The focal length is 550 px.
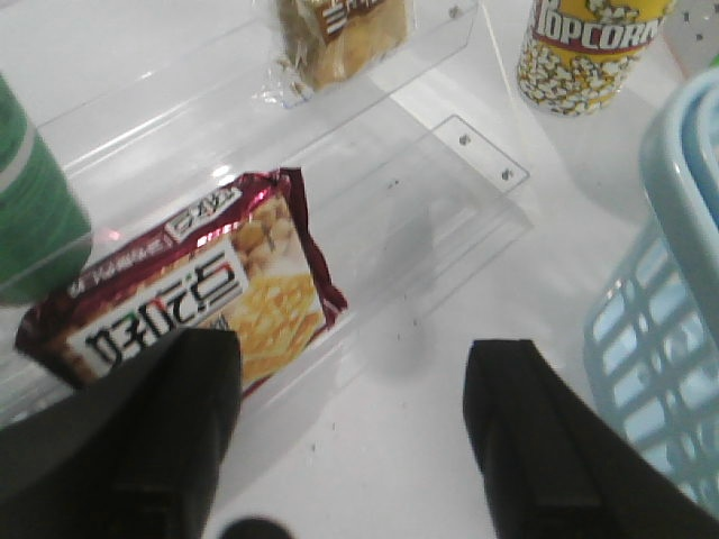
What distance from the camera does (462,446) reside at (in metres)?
0.335

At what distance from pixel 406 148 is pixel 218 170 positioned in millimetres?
153

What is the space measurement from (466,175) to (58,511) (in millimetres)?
407

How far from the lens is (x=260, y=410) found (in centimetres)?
34.0

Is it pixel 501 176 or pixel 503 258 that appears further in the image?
pixel 501 176

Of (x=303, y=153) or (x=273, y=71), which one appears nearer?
(x=273, y=71)

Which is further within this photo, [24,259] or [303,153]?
[303,153]

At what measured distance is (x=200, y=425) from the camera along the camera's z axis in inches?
3.38

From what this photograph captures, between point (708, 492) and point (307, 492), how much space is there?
0.201 meters

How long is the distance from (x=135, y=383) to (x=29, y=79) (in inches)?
19.69

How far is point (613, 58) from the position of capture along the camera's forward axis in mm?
419

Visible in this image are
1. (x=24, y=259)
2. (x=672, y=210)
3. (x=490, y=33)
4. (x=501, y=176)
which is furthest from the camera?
(x=490, y=33)

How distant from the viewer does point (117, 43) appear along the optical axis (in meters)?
0.512

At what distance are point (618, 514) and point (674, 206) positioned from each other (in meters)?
0.173

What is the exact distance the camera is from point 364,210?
421 millimetres

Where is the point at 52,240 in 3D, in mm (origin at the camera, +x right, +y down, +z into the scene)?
(-137, -2, 247)

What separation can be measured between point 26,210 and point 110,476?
0.618 ft

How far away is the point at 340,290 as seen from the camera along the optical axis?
385 millimetres

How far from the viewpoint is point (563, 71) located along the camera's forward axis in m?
0.440

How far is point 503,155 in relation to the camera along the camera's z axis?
45.6 cm

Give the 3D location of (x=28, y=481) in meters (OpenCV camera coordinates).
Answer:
(-0.038, 0.027, 0.063)

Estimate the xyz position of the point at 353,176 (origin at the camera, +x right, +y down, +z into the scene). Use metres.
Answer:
(-0.006, -0.054, 0.438)

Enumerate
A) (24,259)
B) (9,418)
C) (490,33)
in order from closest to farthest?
(24,259) → (9,418) → (490,33)
